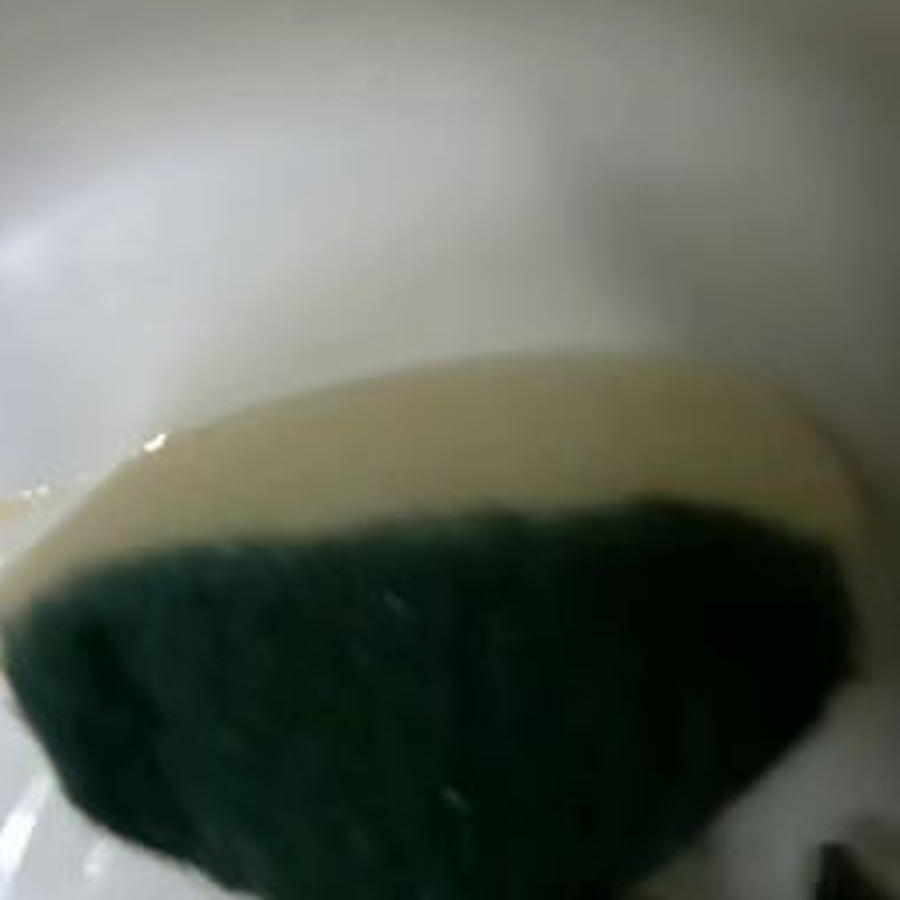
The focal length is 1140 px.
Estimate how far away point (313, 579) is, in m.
0.085
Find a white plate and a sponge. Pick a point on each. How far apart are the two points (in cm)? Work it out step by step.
White plate: at (176, 141), depth ≈ 7.7 cm
Sponge: at (432, 628), depth ≈ 8.5 cm
Difference across the image ≈ 3.8 cm
Depth difference = 8.5 − 7.7 = 0.8 cm
Straight-line distance = √(difference across the image² + depth difference²) = √(3.8² + 0.8²) = 3.9 cm
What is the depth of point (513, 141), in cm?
8.0
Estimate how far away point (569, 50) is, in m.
0.078
